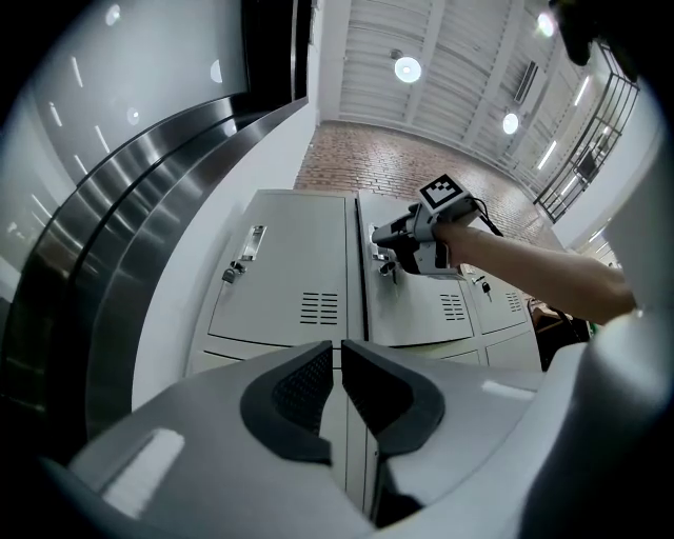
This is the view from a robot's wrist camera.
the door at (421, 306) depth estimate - 30.9 cm
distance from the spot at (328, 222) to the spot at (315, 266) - 14.1 cm
